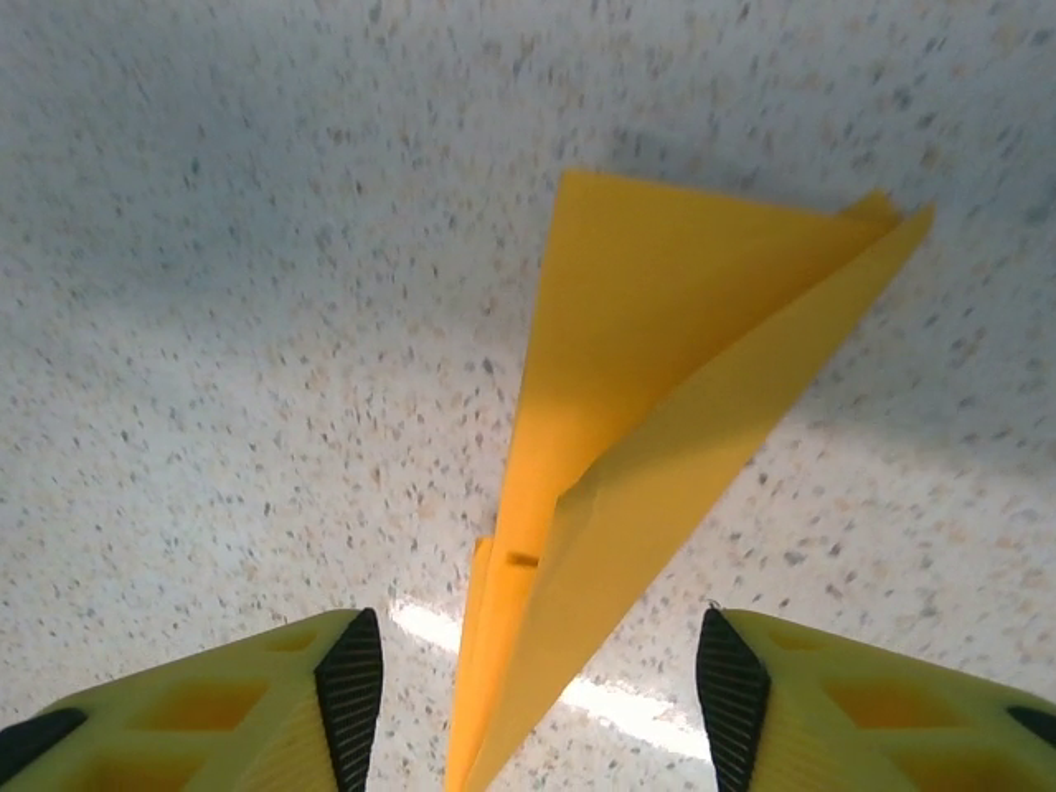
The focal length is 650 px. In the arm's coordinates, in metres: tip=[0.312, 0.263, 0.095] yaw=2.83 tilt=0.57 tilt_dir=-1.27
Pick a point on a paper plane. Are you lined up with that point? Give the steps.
Paper plane: pixel (660, 446)
Going straight down, the gripper lands at: (640, 539)
Gap right in the picture ~ 0.006 m
Gap up in the picture ~ 0.024 m
Picture right, in the arm's axes = (cos(yaw), sin(yaw)) = (cos(2.83), sin(2.83)) = (-0.952, 0.307)
Picture up, in the arm's axes = (-sin(yaw), cos(yaw)) = (-0.307, -0.952)
Move = gap right * picture right + gap up * picture up = 0.006 * (-0.952, 0.307) + 0.024 * (-0.307, -0.952) = (-0.013, -0.021) m
New position = tip + move = (0.312, 0.263) + (-0.013, -0.021) = (0.299, 0.242) m
Distance to move = sqrt((-0.013)**2 + (-0.021)**2) = 0.025 m
Lined up (within 0.02 m)? 0.025 >= 0.02, so no
